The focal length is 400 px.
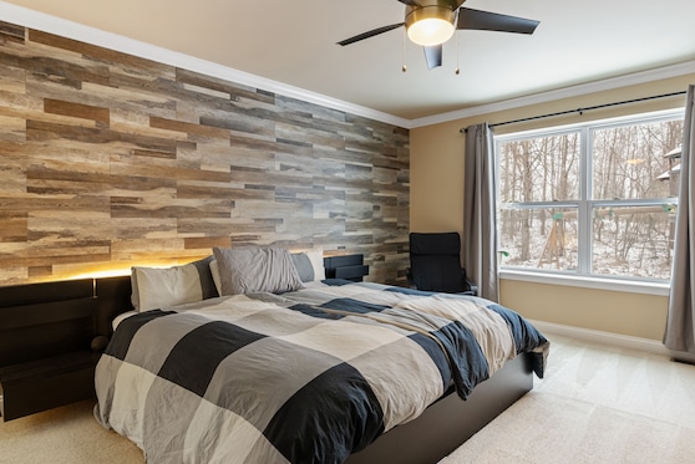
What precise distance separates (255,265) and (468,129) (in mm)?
2985

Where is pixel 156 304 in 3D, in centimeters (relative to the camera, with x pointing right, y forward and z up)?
(-127, 271, -48)

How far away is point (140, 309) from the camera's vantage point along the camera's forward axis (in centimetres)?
268

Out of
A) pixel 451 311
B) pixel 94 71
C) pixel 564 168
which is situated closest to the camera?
pixel 451 311

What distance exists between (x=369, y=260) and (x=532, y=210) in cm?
197

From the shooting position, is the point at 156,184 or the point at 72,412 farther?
the point at 156,184

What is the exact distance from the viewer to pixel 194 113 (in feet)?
11.1

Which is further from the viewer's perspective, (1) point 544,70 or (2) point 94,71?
(1) point 544,70

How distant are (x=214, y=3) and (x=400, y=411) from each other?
2.50 meters

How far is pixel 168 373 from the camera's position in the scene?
6.23 feet

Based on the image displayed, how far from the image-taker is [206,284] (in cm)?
304

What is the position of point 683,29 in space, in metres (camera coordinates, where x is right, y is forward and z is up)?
(2.33, 2.69, 1.41)

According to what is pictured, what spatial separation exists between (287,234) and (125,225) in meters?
1.47

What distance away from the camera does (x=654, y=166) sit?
365cm

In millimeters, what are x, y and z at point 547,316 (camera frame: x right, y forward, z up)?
(2140, 4235, -904)

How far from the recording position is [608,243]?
3.93 meters

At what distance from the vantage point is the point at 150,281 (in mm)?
2748

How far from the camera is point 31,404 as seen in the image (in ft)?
7.45

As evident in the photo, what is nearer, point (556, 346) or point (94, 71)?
point (94, 71)

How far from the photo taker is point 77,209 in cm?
283

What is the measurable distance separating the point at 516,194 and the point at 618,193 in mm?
1011

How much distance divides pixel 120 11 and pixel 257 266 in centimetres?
192

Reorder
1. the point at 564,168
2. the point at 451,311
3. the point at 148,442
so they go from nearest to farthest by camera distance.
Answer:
the point at 148,442 → the point at 451,311 → the point at 564,168
